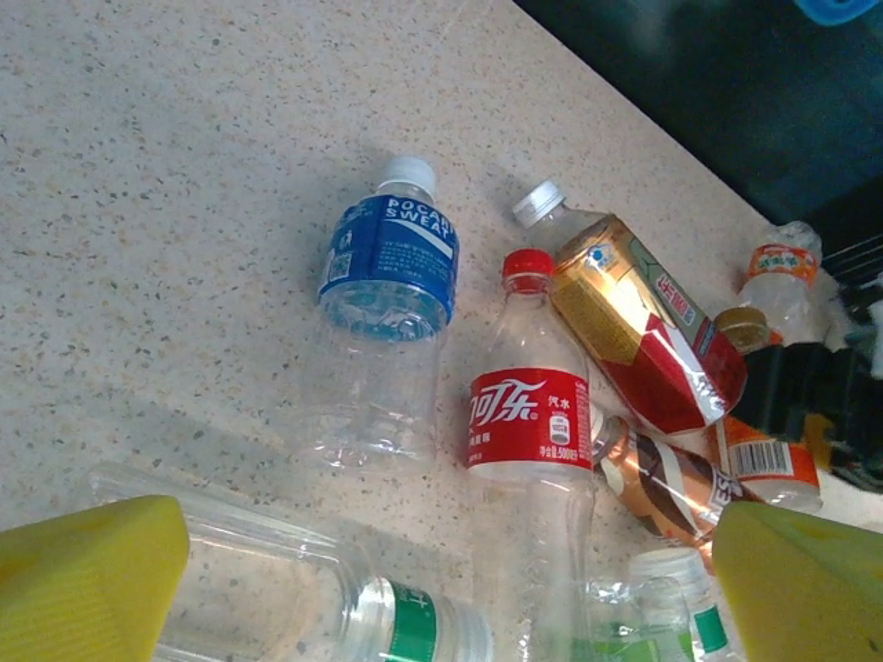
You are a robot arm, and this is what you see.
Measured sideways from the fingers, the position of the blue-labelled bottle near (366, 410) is 0.031 m left.
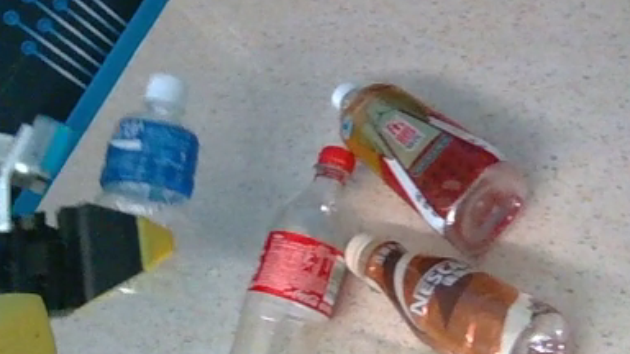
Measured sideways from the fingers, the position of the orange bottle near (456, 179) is 0.059 m right.
